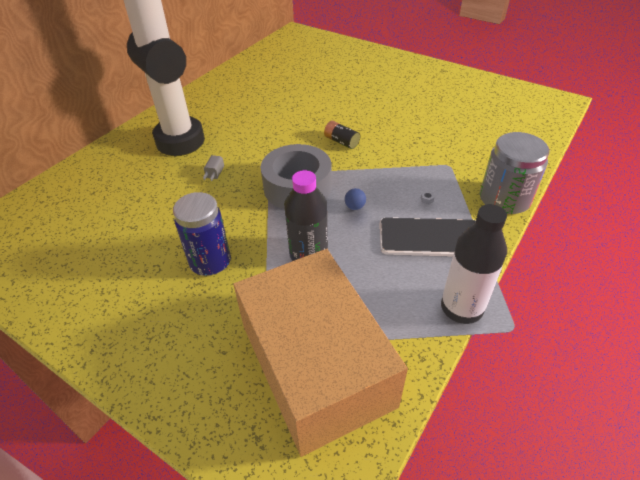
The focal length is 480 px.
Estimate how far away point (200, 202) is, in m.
0.62
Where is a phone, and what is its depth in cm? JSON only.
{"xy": [421, 235], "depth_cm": 71.5}
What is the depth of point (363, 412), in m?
0.50
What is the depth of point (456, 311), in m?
0.60
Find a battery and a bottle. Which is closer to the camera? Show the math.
Battery: at (342, 134), depth ~ 87.0 cm
Bottle: at (475, 266), depth ~ 53.8 cm
Depths: 53.8 < 87.0
Closer to the camera: bottle
